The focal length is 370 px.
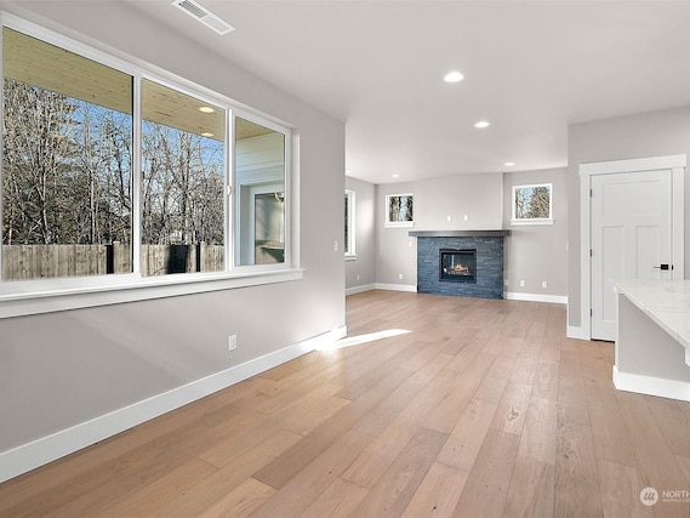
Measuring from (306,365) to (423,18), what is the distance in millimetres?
2956

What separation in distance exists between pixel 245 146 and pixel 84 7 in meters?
1.44

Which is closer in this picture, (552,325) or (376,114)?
(376,114)

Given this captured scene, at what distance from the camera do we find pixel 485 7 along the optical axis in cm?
231

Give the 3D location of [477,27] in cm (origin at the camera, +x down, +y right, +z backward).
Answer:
(-157, 89, -252)

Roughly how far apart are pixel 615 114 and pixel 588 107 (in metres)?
0.51

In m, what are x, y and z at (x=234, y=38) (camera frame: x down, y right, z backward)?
(-1.59, -0.79, -2.67)

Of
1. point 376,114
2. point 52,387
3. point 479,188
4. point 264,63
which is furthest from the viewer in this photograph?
point 479,188

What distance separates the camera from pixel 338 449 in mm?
2105

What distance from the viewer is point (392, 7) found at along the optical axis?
2.32m

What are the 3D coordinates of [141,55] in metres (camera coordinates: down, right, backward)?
(-1.31, -1.31, -2.37)

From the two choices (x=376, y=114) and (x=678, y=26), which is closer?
(x=678, y=26)

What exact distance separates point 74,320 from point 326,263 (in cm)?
259

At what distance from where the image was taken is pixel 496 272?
7831 mm

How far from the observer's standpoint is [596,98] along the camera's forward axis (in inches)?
148

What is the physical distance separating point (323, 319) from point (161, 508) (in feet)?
8.88

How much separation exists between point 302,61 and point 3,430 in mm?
3025

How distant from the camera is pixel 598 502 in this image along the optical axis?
1664mm

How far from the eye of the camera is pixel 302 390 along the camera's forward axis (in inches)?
117

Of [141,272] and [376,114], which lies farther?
[376,114]

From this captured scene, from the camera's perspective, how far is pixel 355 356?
3866mm

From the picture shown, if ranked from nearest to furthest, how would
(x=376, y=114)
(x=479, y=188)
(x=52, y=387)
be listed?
(x=52, y=387) < (x=376, y=114) < (x=479, y=188)

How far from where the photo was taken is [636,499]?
1.69 m
